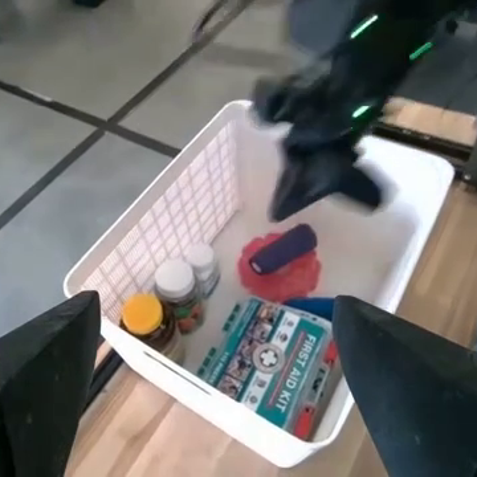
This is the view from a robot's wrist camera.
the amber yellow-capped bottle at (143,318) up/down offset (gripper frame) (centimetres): down 20.0
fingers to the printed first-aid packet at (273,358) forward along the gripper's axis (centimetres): 32.3
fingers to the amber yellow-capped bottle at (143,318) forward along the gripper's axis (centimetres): 34.5
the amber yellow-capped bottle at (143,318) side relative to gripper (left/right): left
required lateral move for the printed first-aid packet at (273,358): right
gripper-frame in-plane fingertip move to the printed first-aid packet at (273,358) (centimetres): right 9.1 / down 23.9
